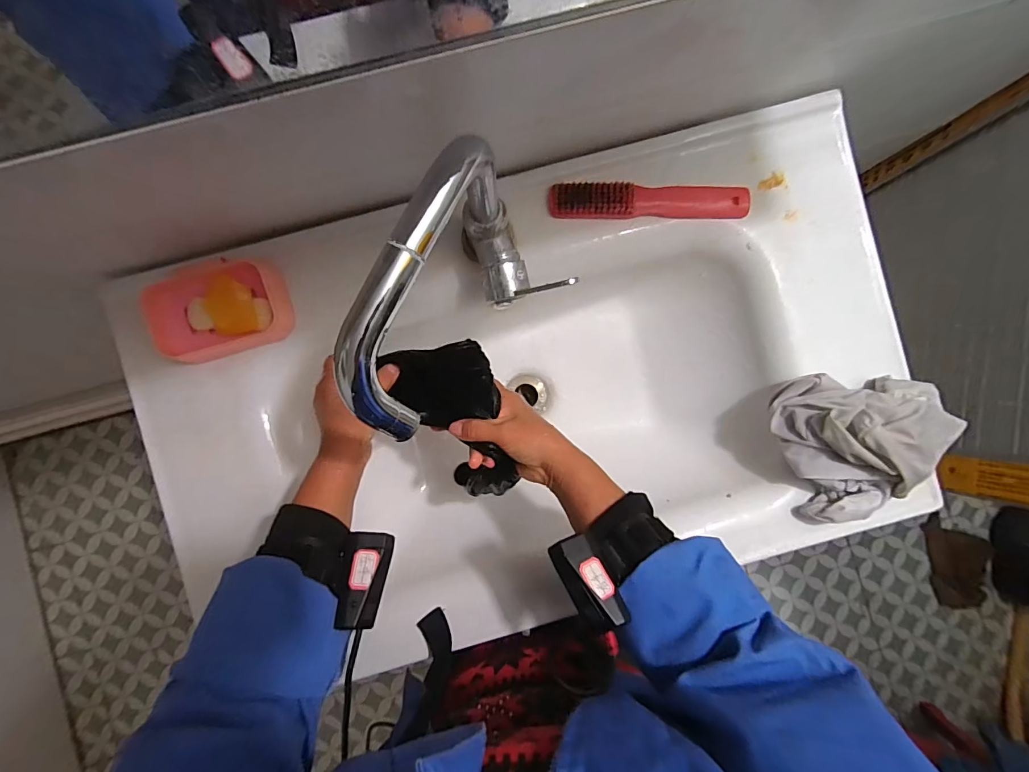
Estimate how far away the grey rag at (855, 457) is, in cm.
43.9
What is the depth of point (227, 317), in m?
0.43
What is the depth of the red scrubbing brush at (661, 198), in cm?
45.9
